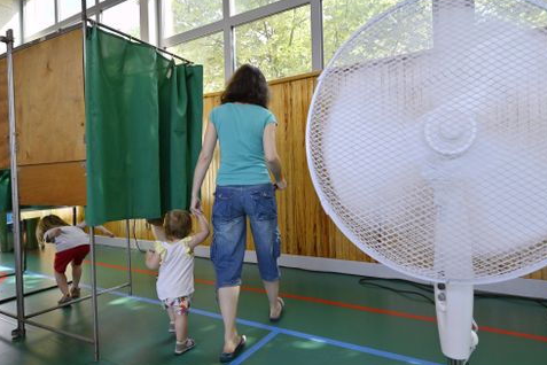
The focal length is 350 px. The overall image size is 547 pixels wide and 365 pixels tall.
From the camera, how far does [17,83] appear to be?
2.19 m

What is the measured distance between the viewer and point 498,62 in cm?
52

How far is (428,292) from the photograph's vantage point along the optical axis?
2.56 m

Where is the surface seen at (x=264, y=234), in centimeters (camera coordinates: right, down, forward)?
(-4, 28, 187)

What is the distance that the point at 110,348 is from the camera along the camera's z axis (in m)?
2.01

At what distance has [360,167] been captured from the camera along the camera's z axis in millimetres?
645

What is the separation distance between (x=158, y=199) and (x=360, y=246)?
1751 mm

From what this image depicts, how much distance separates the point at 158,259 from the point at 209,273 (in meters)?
1.53

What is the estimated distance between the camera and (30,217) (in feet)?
18.0

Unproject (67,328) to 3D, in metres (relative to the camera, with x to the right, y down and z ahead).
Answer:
(-1.28, 0.91, 2.31)

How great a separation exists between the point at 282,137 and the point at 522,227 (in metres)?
3.02

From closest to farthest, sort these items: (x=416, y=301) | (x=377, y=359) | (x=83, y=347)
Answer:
(x=377, y=359) < (x=83, y=347) < (x=416, y=301)

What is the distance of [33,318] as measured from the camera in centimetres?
254

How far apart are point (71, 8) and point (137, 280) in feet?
17.7

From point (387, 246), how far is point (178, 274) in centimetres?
151

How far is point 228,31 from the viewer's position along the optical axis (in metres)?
4.17

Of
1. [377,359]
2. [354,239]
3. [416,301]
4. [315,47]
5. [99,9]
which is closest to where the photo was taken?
[354,239]

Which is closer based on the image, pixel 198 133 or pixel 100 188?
pixel 100 188

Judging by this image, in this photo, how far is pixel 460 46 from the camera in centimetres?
55

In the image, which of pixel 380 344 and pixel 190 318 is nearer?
pixel 380 344

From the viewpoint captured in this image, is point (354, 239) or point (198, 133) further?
point (198, 133)

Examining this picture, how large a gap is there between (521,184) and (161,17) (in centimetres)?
516

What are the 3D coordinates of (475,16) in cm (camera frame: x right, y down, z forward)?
(33, -27, 54)
